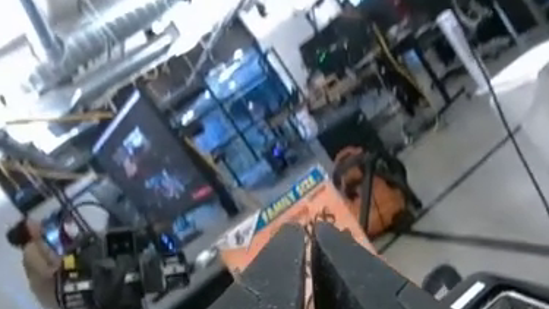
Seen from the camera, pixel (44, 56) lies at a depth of 4.1 m.
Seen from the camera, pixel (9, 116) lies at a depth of 4.4 m.
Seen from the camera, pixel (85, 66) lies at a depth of 4.6 m.
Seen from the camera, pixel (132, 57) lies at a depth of 4.8 m.
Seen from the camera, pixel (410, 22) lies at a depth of 4.9 m.
